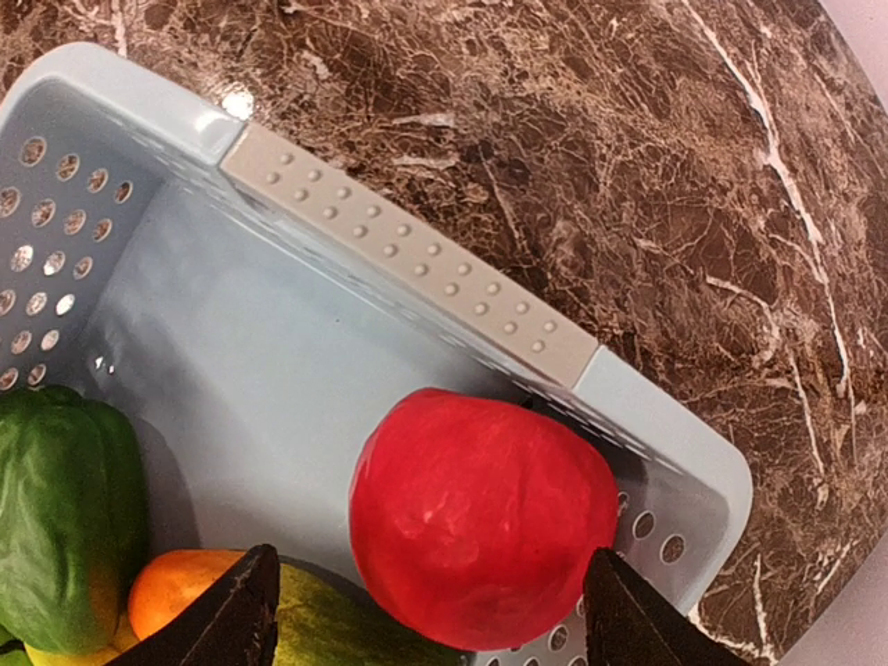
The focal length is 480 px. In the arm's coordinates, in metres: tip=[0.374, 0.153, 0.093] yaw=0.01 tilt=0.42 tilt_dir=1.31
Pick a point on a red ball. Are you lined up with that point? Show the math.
Red ball: at (486, 502)
Where the gripper would land: (430, 563)
Error right in the picture ≈ 0.012 m
Error up in the picture ≈ 0.015 m
Picture right, in the arm's axes = (cos(yaw), sin(yaw)) = (cos(0.01), sin(0.01)) = (1.000, 0.010)
Picture up, in the arm's axes = (-sin(yaw), cos(yaw)) = (-0.010, 1.000)
Move = error right × picture right + error up × picture up = 0.012 × (1.000, 0.010) + 0.015 × (-0.010, 1.000) = (0.012, 0.015) m
Target = tip + move = (0.374, 0.153) + (0.012, 0.015) = (0.386, 0.168) m
Distance to move = √(0.012² + 0.015²) = 0.019 m
Lined up (within 0.02 m)? 0.019 < 0.02, so yes
